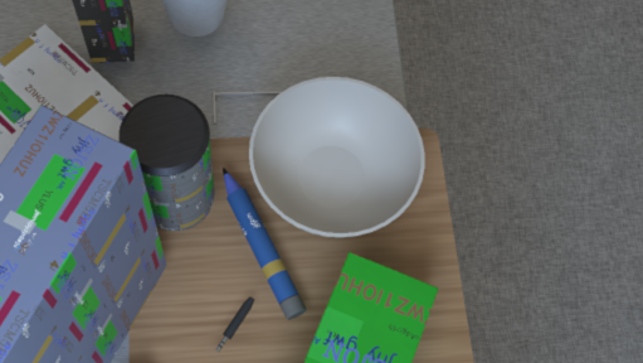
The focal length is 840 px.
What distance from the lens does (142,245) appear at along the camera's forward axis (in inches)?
23.36

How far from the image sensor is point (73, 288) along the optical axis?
0.490 meters

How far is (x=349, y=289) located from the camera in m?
0.632

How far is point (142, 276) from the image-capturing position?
0.632 metres

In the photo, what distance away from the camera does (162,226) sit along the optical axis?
2.272 feet

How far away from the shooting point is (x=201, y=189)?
651mm

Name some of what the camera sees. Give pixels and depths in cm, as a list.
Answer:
- marker (263, 248): 68.6 cm
- can (173, 158): 59.8 cm

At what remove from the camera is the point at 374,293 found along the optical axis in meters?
0.633

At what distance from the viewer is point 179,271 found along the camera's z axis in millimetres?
691
